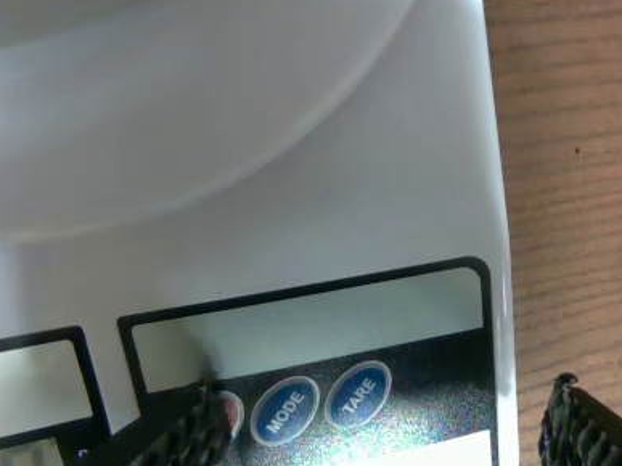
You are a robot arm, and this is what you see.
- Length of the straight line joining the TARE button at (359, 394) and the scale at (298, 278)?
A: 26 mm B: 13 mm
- A
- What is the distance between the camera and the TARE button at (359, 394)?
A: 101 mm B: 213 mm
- A
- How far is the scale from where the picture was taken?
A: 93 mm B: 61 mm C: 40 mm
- A
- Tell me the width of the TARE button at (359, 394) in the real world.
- 15 mm
